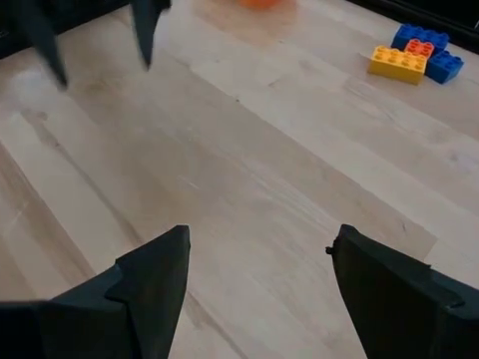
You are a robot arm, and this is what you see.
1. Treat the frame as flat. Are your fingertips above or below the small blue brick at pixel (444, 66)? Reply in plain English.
The fingertips appear below the small blue brick at pixel (444, 66) in the frame.
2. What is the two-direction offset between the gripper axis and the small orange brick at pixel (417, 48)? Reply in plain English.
Go 22.5 cm to the right and 7.1 cm up.
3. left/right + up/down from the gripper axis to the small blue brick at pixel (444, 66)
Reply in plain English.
The alignment correction needed for the small blue brick at pixel (444, 66) in the gripper frame is 24.8 cm to the right and 5.0 cm up.
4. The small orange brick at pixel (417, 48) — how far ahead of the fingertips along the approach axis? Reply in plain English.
35.1 cm from the fingertips.
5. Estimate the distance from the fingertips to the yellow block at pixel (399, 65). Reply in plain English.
38.3 cm from the fingertips.
